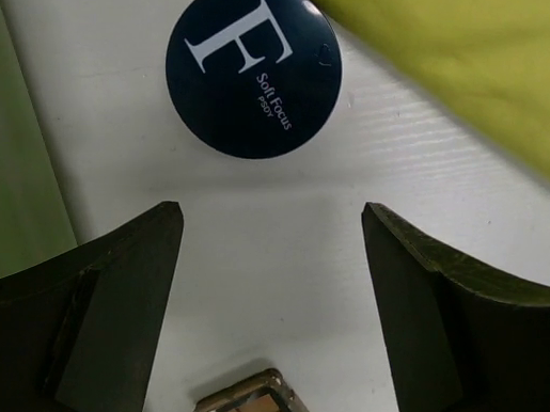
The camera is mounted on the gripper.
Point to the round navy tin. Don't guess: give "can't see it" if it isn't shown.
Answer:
<253, 68>
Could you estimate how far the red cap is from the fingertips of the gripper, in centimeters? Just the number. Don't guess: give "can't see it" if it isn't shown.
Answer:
can't see it
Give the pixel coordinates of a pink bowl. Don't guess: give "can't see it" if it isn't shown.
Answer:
can't see it
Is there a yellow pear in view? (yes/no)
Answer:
No
